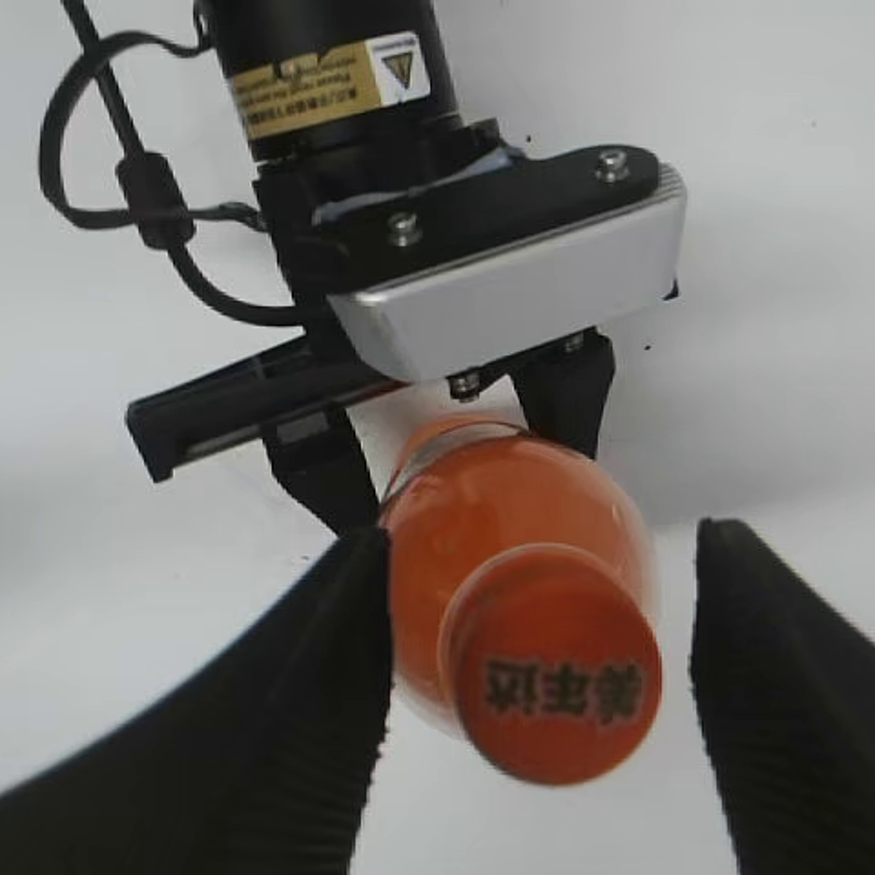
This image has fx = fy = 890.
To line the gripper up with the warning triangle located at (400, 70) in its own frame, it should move 33 millimeters to the left and 58 millimeters up.
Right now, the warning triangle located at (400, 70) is 145 millimeters from the gripper tips.
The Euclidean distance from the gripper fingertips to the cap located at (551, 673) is 10 millimeters.
